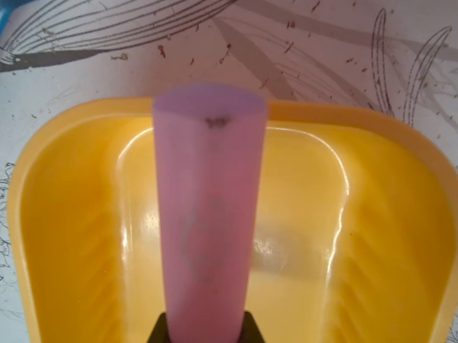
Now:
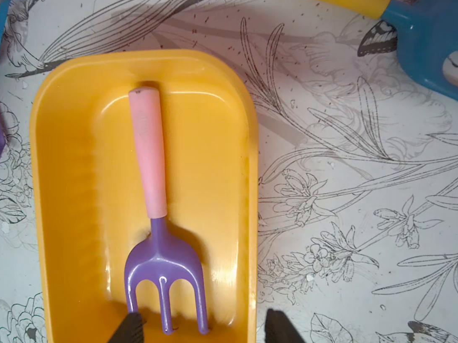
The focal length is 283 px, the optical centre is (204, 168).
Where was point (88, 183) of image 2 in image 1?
[104, 256]
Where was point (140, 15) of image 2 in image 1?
out of view
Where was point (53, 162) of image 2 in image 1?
[56, 262]
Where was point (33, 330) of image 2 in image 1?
out of view
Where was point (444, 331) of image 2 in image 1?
out of view
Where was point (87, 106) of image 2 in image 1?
[102, 148]
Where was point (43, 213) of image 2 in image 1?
out of view
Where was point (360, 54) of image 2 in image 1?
out of view
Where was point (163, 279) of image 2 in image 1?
out of view
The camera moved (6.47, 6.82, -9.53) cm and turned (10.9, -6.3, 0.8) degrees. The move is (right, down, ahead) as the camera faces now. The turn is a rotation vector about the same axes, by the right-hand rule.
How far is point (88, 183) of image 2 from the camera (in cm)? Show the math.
Match in image 1: (104, 256)
Lens distortion: small, but non-square pixels can throw off triangulation
Estimated depth ≈ 25.6 cm
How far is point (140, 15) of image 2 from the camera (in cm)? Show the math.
Match in image 1: out of view, so can't triangulate
Estimated depth ≈ 24.4 cm
